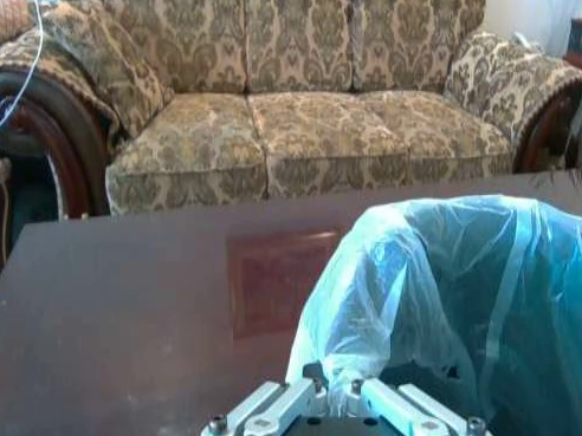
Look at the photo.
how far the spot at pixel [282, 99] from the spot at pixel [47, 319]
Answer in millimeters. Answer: 1245 mm
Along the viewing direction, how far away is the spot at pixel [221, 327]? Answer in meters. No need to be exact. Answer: 0.68 m
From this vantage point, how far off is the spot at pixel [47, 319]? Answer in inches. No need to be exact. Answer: 27 in
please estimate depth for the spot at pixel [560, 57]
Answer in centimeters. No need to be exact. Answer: 258 cm
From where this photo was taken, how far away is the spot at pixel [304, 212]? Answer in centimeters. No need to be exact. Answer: 100 cm
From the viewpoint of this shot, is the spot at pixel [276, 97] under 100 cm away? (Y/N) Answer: N
